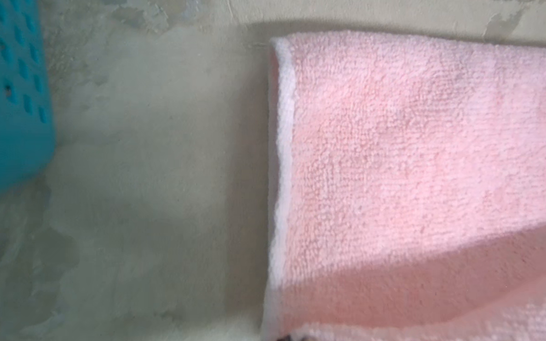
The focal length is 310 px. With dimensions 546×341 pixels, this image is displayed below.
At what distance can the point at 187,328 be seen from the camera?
0.138m

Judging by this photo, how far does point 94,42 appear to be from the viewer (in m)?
0.137

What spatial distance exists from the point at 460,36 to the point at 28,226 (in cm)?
21.9

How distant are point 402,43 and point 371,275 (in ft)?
0.317

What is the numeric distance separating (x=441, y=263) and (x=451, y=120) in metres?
0.060

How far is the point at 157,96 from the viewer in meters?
0.139

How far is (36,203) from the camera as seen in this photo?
0.134 meters

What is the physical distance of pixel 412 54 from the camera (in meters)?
0.129

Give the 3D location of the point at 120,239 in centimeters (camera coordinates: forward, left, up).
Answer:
(13.6, 6.2, -2.6)

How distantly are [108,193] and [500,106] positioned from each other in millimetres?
176

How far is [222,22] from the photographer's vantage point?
0.143 metres

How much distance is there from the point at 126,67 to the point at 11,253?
3.23 inches

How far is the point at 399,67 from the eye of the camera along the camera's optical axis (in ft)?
0.419

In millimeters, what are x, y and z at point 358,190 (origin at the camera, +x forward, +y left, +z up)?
(132, -37, -8)

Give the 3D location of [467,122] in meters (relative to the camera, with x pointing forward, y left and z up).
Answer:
(0.131, -0.088, 0.020)

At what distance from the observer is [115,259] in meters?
0.136

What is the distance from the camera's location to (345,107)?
128 mm

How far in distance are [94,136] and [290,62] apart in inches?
3.43
